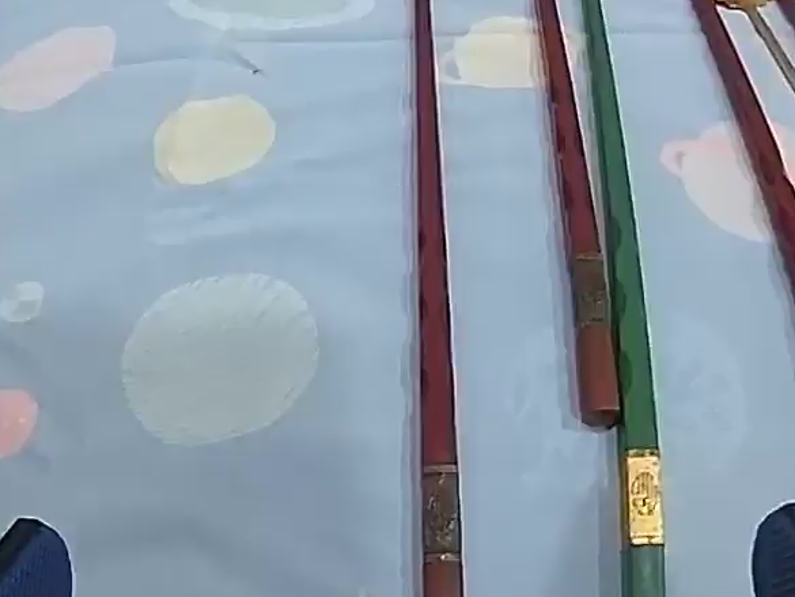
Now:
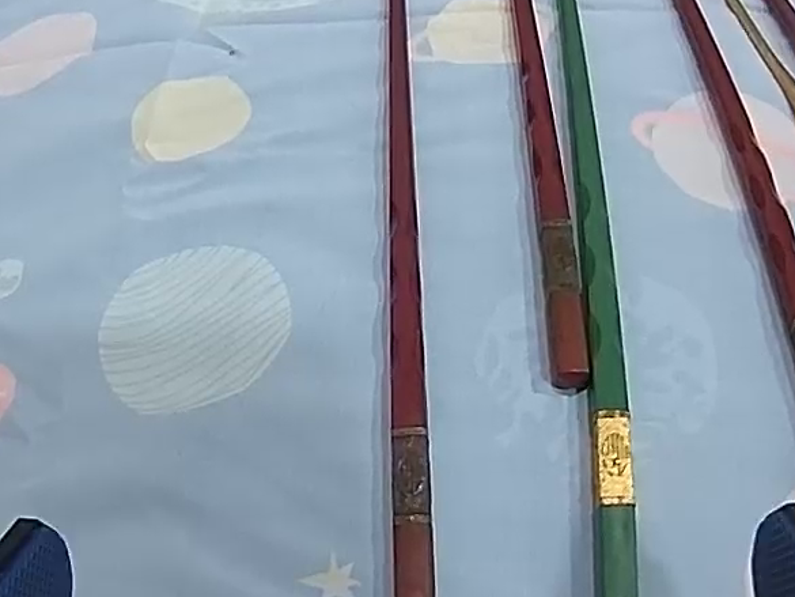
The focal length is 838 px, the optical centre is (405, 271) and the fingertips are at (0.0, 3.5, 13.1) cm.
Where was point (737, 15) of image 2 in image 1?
[765, 40]
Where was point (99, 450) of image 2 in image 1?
[122, 476]
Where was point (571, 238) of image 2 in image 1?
[601, 272]
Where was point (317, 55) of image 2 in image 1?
[342, 76]
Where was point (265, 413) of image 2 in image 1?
[289, 444]
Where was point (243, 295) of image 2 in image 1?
[270, 324]
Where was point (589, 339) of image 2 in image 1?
[619, 375]
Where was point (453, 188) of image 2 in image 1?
[481, 217]
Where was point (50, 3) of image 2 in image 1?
[69, 16]
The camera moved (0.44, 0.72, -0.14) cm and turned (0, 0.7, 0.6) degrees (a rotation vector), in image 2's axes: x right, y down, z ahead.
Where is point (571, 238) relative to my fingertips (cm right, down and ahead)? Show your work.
In image 1: (601, 272)
Lens distortion: small
With the camera's turn undone = (601, 272) rotated by (0, -0.7, -0.6) degrees = (590, 270)
Parallax in y = 270 - 238 = 32 px
Pixels from centre = 270 - 271 = -1 px
Depth = (focal length × move down - pixels from centre × move ahead) / parallax = (838 × 0.72 - (-1) × (-0.14)) / 32 = (603.36 - 0.14) / 32 = 603.22 / 32 = 18.9 cm
Right of the camera = (x - centre x) × depth / focal length = (571 - 405) × 18.9 / 838 = 3.7 cm
Down from the camera = (y - centre y) × depth / focal length = (238 - 271) × 18.9 / 838 = -0.7 cm
From the fingertips = (right, down, depth) - fingertips = (3.7, -0.7, 18.9) - (0.0, 3.5, 13.1) = (3.7, -4.2, 5.8) cm
Between the fingers? no
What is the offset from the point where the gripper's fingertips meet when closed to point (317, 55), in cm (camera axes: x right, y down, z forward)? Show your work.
In image 1: (342, 76)
Lens distortion: too large to triangulate
Estimated depth ≈ 24.1 cm
Right of the camera ≈ -2.6 cm
Down from the camera ≈ -6.4 cm
From the fingertips = (right, down, depth) - fingertips = (-2.6, -6.4, 24.1) - (0.0, 3.5, 13.1) = (-2.6, -9.9, 11.0) cm
Between the fingers? no
